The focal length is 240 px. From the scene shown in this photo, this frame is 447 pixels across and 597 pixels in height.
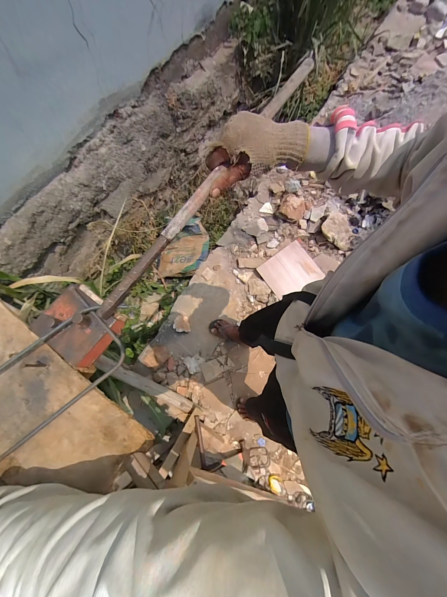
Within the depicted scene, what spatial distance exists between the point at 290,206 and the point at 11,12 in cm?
136.1

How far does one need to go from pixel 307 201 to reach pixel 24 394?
1.698m

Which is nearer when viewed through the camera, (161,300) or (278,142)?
(278,142)

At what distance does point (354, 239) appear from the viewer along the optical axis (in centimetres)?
142.1

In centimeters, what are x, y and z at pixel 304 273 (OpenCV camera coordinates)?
(46.6, -15.3, 144.6)

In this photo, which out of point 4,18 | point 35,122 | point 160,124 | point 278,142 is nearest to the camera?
point 278,142

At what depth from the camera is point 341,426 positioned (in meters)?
0.217

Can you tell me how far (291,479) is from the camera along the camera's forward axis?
3.970 feet

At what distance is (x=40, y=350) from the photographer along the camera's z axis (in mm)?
352

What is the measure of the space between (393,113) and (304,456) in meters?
2.338

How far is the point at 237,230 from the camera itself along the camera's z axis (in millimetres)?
1580

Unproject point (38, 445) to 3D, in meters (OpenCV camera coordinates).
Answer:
(-0.252, 0.199, 0.325)

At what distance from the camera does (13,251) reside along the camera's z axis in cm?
106.6

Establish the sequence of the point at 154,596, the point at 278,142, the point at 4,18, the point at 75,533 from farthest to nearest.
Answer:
the point at 4,18, the point at 278,142, the point at 75,533, the point at 154,596

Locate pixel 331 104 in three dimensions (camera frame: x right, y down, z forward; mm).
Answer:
(909, -1653, 2077)

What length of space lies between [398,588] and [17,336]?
1.519 feet

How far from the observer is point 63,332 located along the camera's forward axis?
0.361 meters

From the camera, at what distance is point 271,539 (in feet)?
0.502

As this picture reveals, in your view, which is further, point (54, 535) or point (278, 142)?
point (278, 142)

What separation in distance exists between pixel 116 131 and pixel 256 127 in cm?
126.2

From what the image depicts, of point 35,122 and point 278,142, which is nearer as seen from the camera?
point 278,142

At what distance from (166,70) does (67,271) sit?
4.339 feet

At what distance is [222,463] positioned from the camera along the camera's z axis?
1148mm
